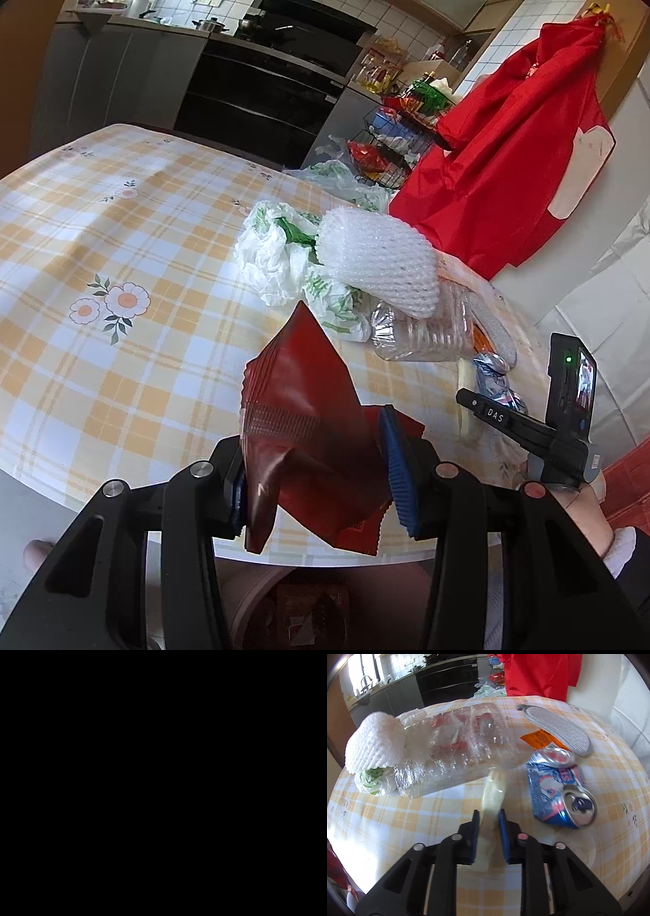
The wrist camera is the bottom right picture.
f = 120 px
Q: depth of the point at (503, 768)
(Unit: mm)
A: 154 mm
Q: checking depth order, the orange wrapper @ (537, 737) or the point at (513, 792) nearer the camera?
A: The point at (513, 792)
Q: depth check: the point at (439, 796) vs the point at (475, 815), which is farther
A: The point at (439, 796)
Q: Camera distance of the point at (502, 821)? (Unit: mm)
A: 99 mm
